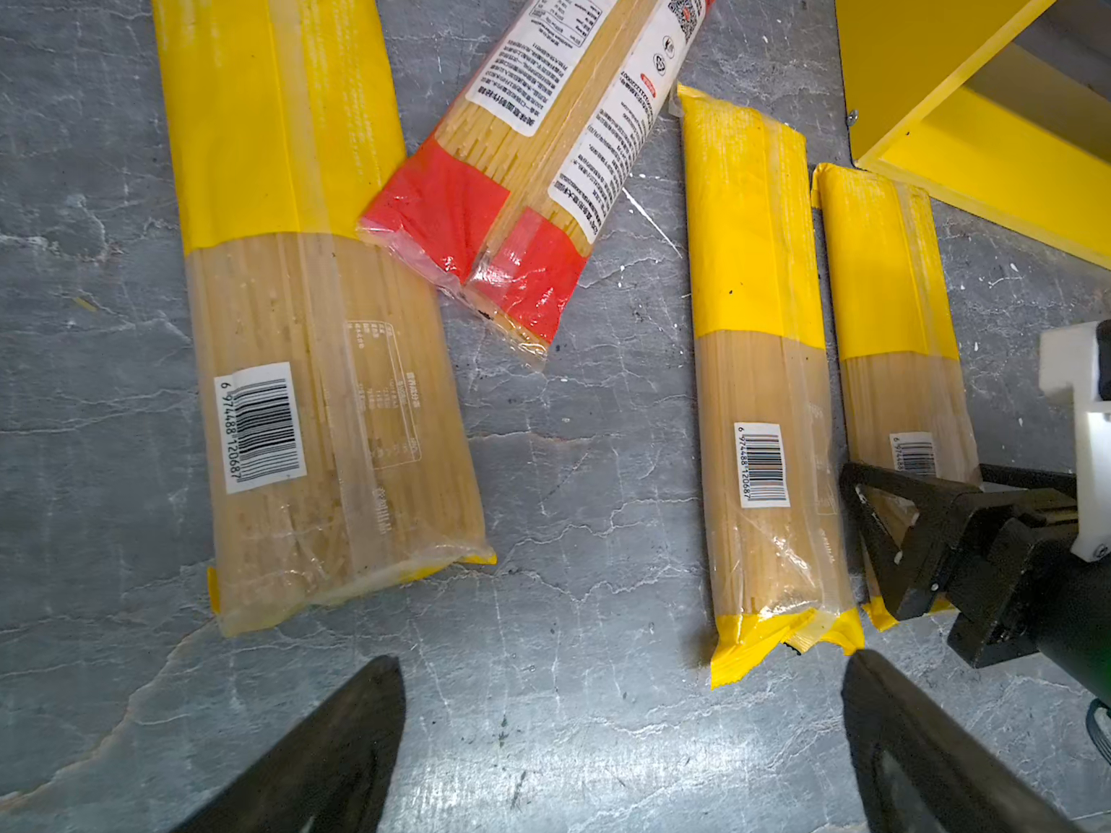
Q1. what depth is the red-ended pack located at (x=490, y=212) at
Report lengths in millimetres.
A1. Approximately 215 mm

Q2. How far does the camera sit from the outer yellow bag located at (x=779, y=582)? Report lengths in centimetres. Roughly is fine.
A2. Approximately 22 cm

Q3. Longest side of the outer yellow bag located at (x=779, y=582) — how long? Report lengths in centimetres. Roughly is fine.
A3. Approximately 28 cm

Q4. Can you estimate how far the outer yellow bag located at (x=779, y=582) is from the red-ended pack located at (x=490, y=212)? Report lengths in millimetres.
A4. Approximately 202 mm

